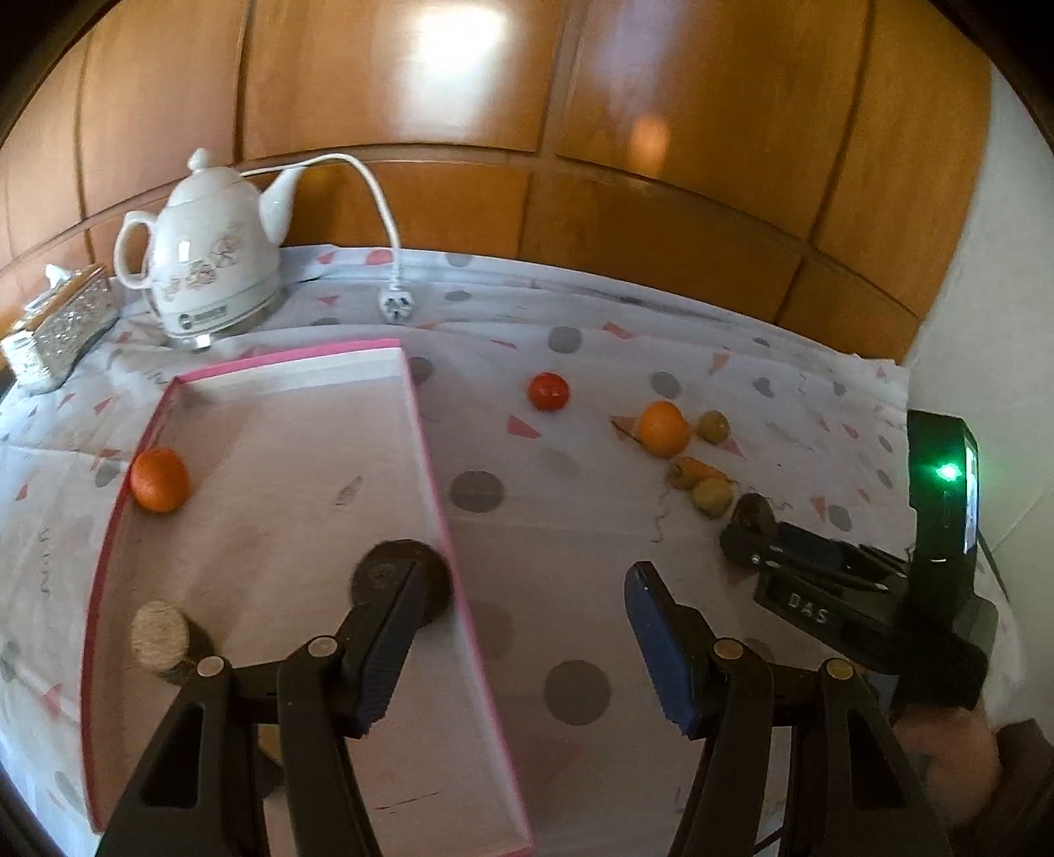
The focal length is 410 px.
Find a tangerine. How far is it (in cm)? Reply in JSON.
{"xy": [664, 432], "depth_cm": 26.2}
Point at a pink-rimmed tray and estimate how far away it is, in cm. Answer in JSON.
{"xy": [305, 453], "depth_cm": 21.7}
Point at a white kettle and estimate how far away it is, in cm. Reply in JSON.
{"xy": [210, 265], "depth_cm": 24.7}
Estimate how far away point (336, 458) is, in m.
0.22
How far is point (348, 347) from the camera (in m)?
0.26
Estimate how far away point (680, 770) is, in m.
0.13
